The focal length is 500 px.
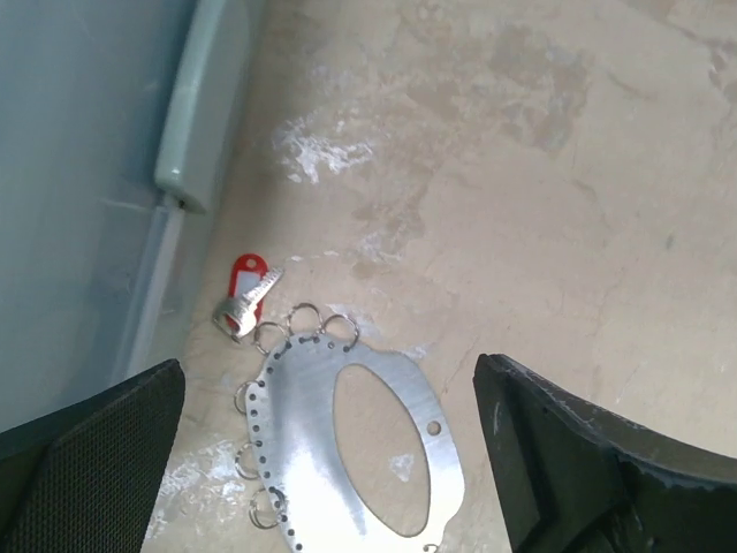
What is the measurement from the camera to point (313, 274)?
1.044ft

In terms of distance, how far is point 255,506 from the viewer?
30.2 centimetres

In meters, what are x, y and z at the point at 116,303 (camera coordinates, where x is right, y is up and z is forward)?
(-0.099, -0.011, 0.192)

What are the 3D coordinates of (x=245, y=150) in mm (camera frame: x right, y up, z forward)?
(-80, 82, 323)

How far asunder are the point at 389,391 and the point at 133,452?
0.223 metres

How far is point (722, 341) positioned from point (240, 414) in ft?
1.060

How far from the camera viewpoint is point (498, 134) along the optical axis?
0.336 m

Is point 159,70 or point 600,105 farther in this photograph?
point 600,105

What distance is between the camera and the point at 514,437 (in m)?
0.116

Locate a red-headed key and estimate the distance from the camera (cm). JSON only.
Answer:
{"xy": [248, 289], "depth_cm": 31.3}

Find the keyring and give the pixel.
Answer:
(298,425)

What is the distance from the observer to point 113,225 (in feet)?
0.580

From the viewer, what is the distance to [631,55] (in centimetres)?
34.9

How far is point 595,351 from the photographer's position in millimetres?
326

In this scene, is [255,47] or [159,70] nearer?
[159,70]

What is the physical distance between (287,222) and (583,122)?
0.214 metres

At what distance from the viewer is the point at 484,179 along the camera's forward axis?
13.08 inches

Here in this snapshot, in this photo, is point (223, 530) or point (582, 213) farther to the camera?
point (582, 213)

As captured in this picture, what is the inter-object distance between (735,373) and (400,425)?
0.229m
